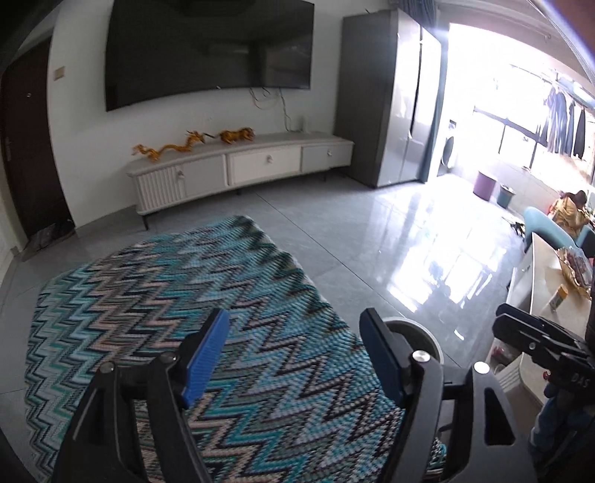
> I want to know how far point (x=345, y=59) is from the camera.
approximately 1.53 m
> How much farther away does point (x=349, y=185) sit than point (x=302, y=227)?
approximately 0.59 m
> Point (x=153, y=258) and point (x=225, y=113): how much farther off is the second one?
approximately 1.01 m
